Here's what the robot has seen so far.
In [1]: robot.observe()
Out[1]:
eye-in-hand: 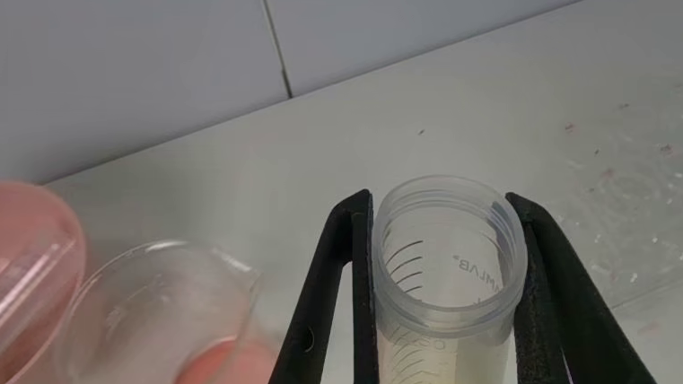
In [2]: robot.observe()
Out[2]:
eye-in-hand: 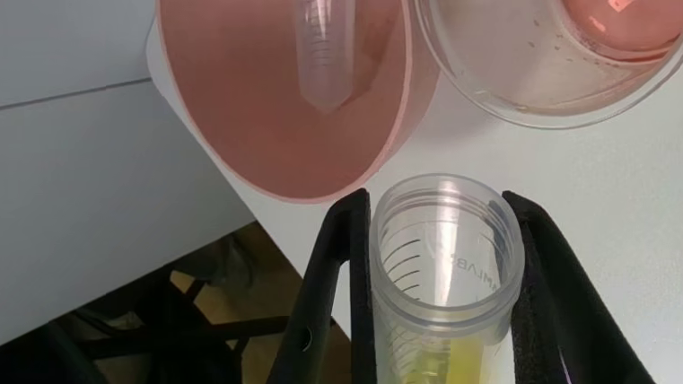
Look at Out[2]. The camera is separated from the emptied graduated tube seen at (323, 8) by 11 in.
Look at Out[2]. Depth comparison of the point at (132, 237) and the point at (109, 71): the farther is the point at (132, 237).
